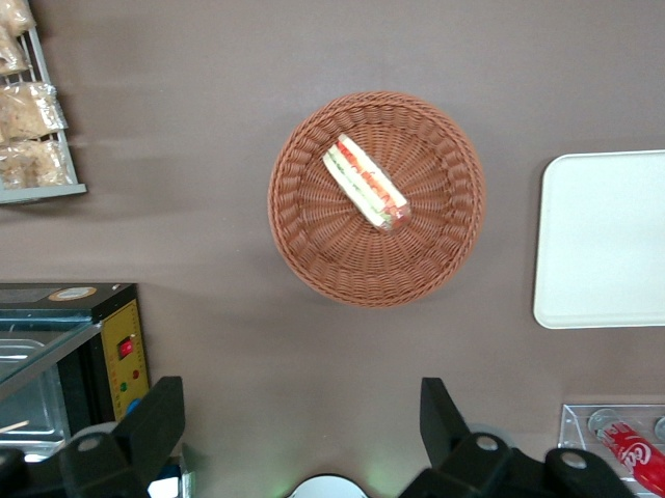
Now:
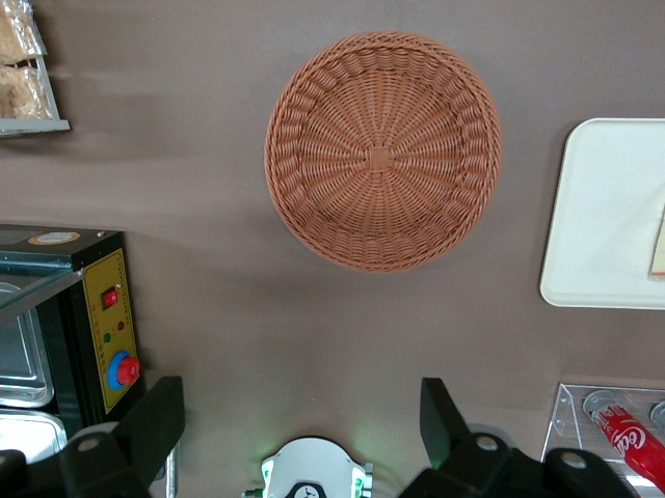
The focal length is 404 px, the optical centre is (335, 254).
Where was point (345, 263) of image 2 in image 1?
[348, 300]
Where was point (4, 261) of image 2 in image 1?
[28, 319]
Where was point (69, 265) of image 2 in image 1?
[89, 318]
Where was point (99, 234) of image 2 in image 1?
[114, 288]
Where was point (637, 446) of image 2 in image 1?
[643, 462]
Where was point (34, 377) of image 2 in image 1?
[52, 430]
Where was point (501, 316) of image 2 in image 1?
[500, 342]
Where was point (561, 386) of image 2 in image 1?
[565, 407]
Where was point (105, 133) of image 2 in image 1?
[119, 193]
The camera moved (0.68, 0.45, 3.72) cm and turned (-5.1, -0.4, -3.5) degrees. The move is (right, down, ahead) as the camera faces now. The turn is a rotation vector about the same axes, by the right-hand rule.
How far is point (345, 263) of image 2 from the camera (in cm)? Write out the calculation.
In image 1: (348, 300)
Lens distortion: small
With the camera's turn undone = (348, 300) rotated by (5.1, 0.4, 3.5) degrees = (349, 265)
Disparity in x = 349 - 345 = 4 px, too small to triangulate
Depth by eye: about 54.9 cm
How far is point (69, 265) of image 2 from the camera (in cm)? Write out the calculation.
In image 1: (89, 318)
Lens distortion: small
With the camera's turn undone = (89, 318) rotated by (5.1, 0.4, 3.5) degrees = (93, 267)
Disparity in x = 93 - 69 = 24 px
Pixels from centre = 93 - 335 = -242 px
Depth = (focal length * move right - pixels from centre * move ahead) / disparity = (404 * 0.68 - (-242) * 3.72) / 24 = (274.72 - (-900.24)) / 24 = 1174.96 / 24 = 49.0 cm
